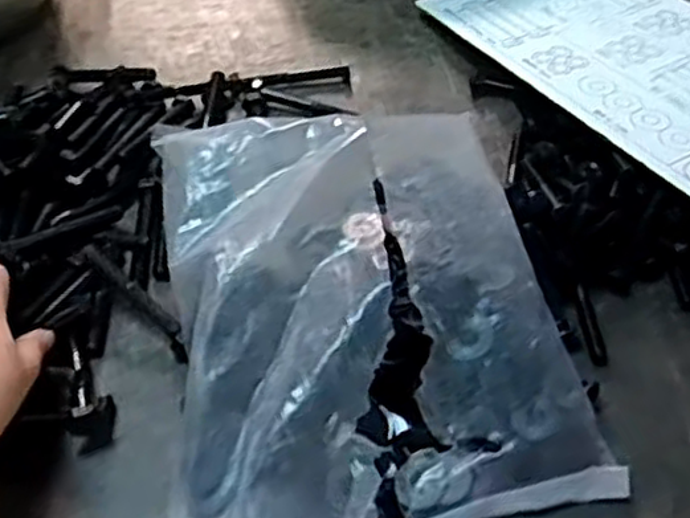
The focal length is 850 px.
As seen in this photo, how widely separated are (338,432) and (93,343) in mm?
150

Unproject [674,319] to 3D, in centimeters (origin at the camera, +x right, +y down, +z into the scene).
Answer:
(19.9, 3.6, 50.4)

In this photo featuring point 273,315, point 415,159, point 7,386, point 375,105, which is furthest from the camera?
point 375,105

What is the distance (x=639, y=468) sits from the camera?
0.450 m

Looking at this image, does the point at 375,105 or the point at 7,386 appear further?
the point at 375,105

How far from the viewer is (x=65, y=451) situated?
1.545 feet

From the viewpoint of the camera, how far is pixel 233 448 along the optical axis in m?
0.436

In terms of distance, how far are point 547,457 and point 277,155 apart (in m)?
0.224

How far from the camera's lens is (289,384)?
0.440 metres

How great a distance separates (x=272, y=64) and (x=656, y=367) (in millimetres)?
357

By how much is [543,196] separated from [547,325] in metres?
0.088

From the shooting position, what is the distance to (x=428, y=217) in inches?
18.72

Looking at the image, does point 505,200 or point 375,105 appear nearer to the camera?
point 505,200

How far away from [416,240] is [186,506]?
0.558ft

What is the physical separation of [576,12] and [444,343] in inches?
13.42

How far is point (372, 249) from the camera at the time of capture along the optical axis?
0.467m

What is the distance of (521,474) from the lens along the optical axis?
444 mm

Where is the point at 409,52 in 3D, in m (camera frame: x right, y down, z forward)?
(0.052, -0.165, 0.662)

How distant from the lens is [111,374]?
0.498 m

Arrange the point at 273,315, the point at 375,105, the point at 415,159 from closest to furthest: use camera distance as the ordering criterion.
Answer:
the point at 273,315 < the point at 415,159 < the point at 375,105

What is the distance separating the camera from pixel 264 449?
42.6cm

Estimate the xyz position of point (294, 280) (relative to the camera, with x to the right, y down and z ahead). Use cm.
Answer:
(-2.5, 0.9, 46.4)

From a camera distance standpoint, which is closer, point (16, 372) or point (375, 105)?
point (16, 372)
